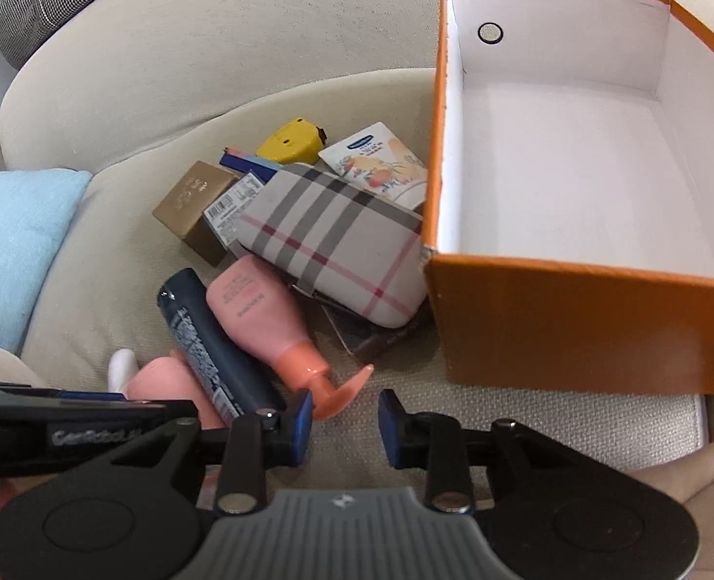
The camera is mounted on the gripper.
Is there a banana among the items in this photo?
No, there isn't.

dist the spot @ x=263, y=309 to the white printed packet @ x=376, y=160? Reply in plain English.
The segment joining the spot @ x=263, y=309 and the white printed packet @ x=376, y=160 has a length of 5.1 inches.

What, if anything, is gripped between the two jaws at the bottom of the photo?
The jaws are apart and are not gripping anything.

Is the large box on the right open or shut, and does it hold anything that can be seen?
It is open, and the visible part of its inside is empty.

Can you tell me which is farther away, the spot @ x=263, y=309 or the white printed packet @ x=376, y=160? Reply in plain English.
As for the spot @ x=263, y=309 and the white printed packet @ x=376, y=160, the farther away is the white printed packet.

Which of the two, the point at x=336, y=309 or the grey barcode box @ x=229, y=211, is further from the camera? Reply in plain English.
Between the grey barcode box @ x=229, y=211 and the point at x=336, y=309, the one that lies farther from the camera is the grey barcode box @ x=229, y=211.

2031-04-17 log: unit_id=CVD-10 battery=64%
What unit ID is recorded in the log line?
CVD-10

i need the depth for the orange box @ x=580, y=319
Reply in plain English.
The estimated depth of the orange box @ x=580, y=319 from the camera is 3.6 inches.

